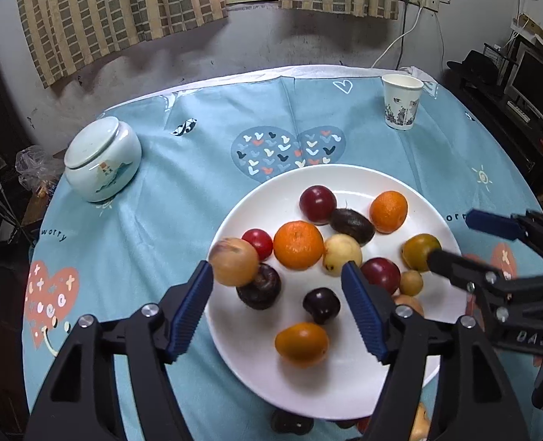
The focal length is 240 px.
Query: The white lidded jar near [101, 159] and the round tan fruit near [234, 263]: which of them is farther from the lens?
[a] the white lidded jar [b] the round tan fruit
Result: a
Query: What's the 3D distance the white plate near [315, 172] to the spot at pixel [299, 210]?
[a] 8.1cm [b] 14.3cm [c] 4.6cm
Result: c
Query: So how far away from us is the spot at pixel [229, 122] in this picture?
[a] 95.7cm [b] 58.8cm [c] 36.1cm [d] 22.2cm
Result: c
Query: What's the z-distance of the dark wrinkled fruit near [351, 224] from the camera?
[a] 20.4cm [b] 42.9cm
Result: a
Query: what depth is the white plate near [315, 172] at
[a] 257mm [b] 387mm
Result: a
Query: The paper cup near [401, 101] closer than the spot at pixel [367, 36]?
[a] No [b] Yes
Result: b
